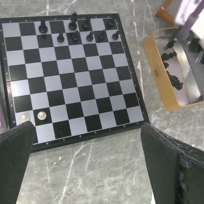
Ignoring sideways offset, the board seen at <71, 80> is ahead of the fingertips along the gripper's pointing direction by 196 millimetres.
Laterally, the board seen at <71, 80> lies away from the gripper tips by 42 millimetres to the left.
